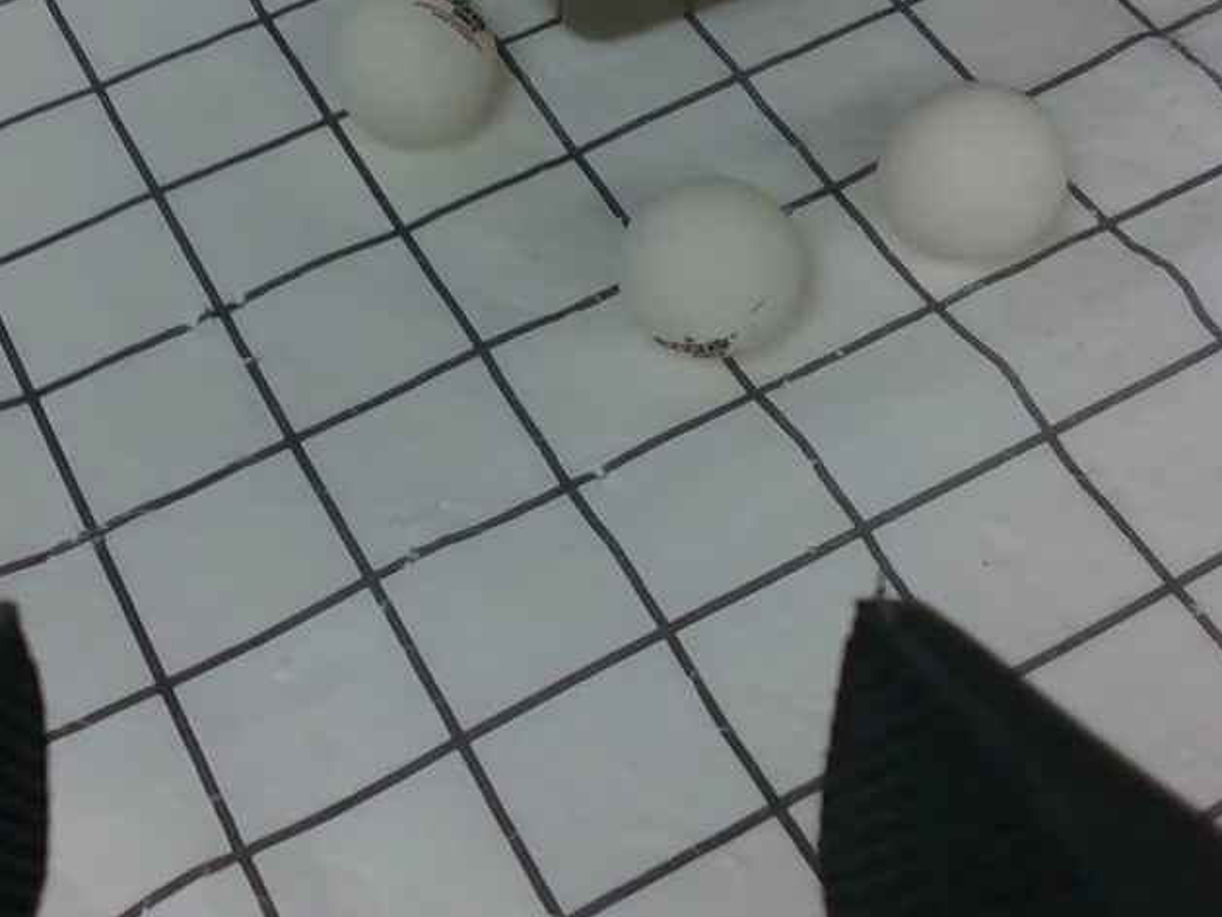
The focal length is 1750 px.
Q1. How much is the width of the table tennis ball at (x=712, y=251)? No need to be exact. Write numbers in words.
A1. four centimetres

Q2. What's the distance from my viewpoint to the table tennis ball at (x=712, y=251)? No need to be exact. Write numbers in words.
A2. thirty-eight centimetres

